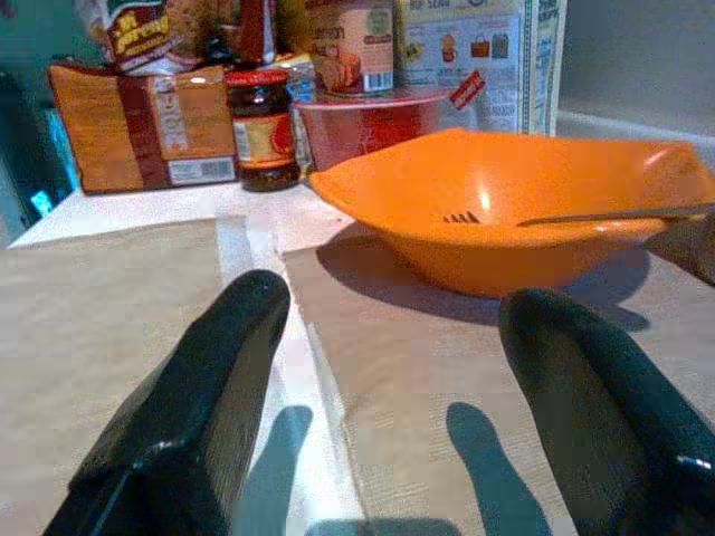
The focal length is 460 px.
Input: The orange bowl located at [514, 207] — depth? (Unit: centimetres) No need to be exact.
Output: 30
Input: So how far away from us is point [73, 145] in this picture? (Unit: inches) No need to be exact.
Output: 17
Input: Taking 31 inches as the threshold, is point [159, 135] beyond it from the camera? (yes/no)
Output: no
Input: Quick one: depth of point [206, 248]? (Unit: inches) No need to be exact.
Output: 12
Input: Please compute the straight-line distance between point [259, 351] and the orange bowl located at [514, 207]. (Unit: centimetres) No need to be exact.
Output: 25
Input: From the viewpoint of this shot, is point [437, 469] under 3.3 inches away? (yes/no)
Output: no
